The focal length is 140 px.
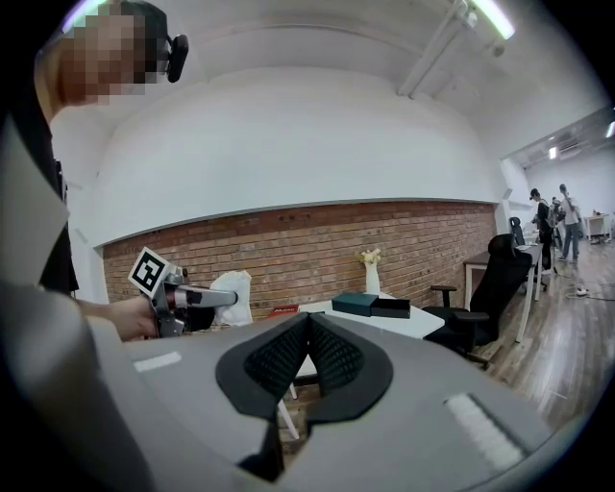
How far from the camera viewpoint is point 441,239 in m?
1.144

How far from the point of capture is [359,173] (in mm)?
948

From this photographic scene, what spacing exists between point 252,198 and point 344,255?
0.747 metres

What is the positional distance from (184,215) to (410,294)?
6.190 ft

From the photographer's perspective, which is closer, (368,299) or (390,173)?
(368,299)

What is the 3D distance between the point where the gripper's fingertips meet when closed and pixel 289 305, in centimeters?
96.4

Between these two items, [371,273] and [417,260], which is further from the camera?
[417,260]

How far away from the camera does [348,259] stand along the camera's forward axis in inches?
41.09

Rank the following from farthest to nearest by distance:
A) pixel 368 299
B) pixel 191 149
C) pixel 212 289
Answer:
pixel 191 149 → pixel 368 299 → pixel 212 289

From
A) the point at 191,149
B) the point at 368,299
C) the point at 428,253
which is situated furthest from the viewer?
the point at 428,253

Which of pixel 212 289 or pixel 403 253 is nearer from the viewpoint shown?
pixel 212 289

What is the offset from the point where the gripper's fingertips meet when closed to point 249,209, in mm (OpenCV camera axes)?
(-385, -272, 780)

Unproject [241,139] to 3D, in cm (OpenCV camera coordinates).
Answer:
(-50.7, -77.3, 88.4)

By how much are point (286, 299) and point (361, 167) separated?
1095 mm

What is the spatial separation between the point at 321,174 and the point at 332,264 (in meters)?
0.635

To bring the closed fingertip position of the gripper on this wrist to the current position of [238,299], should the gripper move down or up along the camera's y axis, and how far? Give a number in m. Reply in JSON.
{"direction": "down", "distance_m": 0.050}

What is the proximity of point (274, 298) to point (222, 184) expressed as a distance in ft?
2.839

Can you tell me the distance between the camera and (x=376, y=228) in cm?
108.1

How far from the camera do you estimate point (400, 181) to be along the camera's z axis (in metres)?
0.978

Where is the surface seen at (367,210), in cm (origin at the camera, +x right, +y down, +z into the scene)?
(45.4, -25.8, 108.2)

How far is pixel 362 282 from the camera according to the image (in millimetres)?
1043

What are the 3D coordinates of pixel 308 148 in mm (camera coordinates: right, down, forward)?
(-7, -679, 925)

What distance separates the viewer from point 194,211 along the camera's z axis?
82.6 cm

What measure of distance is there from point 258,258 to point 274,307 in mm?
370

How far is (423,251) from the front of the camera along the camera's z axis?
3.652ft

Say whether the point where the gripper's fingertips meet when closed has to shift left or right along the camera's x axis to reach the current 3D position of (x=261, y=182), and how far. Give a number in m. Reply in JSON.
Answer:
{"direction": "left", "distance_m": 0.307}

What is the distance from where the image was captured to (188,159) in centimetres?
83.9
